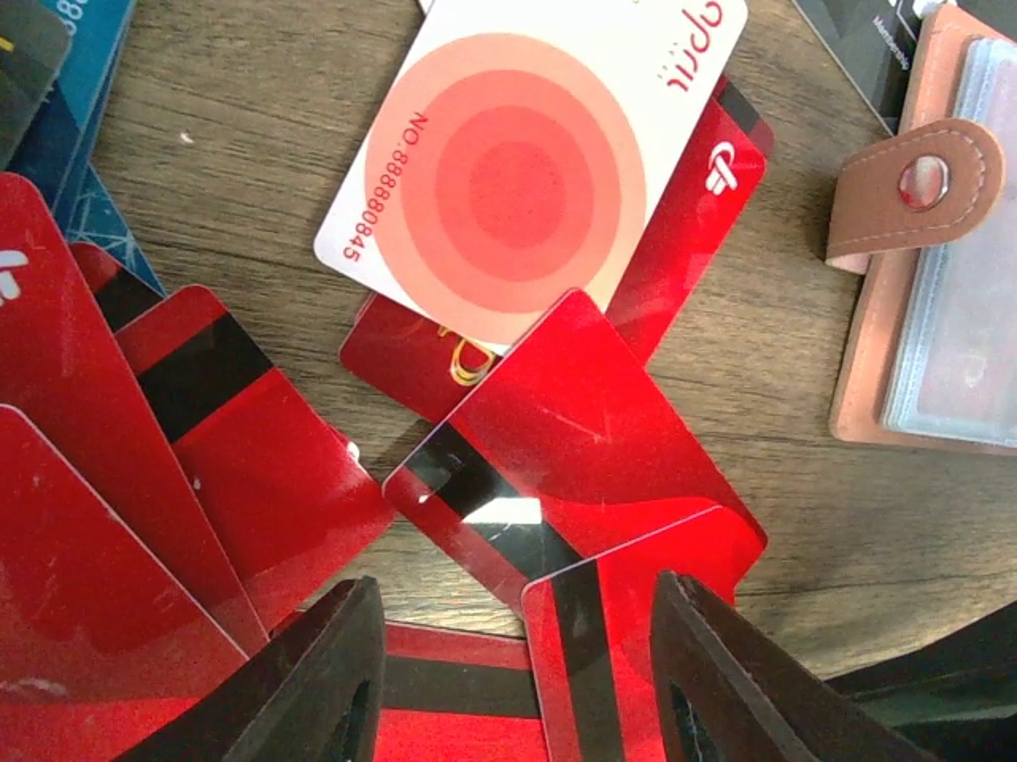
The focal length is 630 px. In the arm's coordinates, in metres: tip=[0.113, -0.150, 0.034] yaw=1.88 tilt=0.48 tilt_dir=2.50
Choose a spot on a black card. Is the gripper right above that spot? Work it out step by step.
Black card: pixel (34, 32)
Spot straight below the gripper: (462, 544)
Gap right in the picture ≈ -0.058 m
Gap up in the picture ≈ 0.082 m
Picture right, in the arm's axes = (cos(yaw), sin(yaw)) = (cos(1.88), sin(1.88)) = (-0.304, 0.953)
Picture up, in the arm's axes = (-sin(yaw), cos(yaw)) = (-0.953, -0.304)
Move = gap right × picture right + gap up × picture up = -0.058 × (-0.304, 0.953) + 0.082 × (-0.953, -0.304) = (-0.061, -0.080) m
Target = tip + move = (0.113, -0.150) + (-0.061, -0.080) = (0.052, -0.230) m
Length of the move = √((-0.061)² + (-0.080)²) = 0.101 m
Lined up (within 0.02 m)? 0.101 ≥ 0.02, so no
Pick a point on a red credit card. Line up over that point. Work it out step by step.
Red credit card: pixel (65, 373)
Spot straight below the gripper: (462, 544)
Gap right in the picture ≈ -0.059 m
Gap up in the picture ≈ 0.038 m
Picture right, in the arm's axes = (cos(yaw), sin(yaw)) = (cos(1.88), sin(1.88)) = (-0.304, 0.953)
Picture up, in the arm's axes = (-sin(yaw), cos(yaw)) = (-0.953, -0.304)
Move = gap right × picture right + gap up × picture up = -0.059 × (-0.304, 0.953) + 0.038 × (-0.953, -0.304) = (-0.018, -0.068) m
Target = tip + move = (0.113, -0.150) + (-0.018, -0.068) = (0.095, -0.218) m
Length of the move = √((-0.018)² + (-0.068)²) = 0.070 m
Lined up before the move (within 0.02 m)? 0.070 ≥ 0.02, so no
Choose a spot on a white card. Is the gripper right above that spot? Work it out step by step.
White card: pixel (525, 143)
Spot straight below the gripper: (462, 544)
Gap right in the picture ≈ 0.012 m
Gap up in the picture ≈ 0.075 m
Picture right, in the arm's axes = (cos(yaw), sin(yaw)) = (cos(1.88), sin(1.88)) = (-0.304, 0.953)
Picture up, in the arm's axes = (-sin(yaw), cos(yaw)) = (-0.953, -0.304)
Move = gap right × picture right + gap up × picture up = 0.012 × (-0.304, 0.953) + 0.075 × (-0.953, -0.304) = (-0.075, -0.011) m
Target = tip + move = (0.113, -0.150) + (-0.075, -0.011) = (0.038, -0.161) m
Length of the move = √((-0.075)² + (-0.011)²) = 0.076 m
Lined up (within 0.02 m)? 0.076 ≥ 0.02, so no
